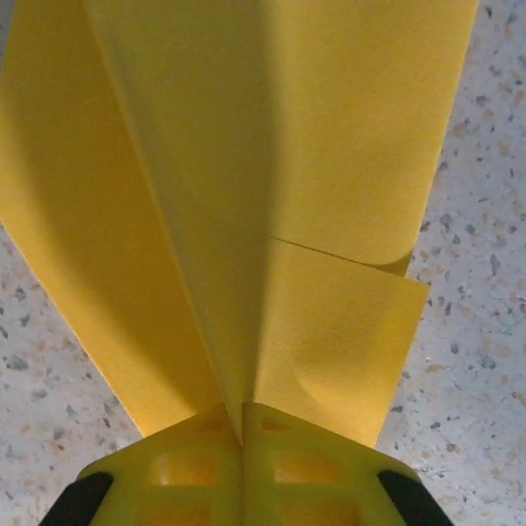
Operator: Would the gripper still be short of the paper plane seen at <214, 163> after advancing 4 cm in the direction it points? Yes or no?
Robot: no
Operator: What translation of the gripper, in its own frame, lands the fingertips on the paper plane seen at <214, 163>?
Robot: left by 0.6 cm, up by 5.1 cm, forward by 2.4 cm
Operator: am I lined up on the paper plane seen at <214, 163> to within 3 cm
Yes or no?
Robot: no
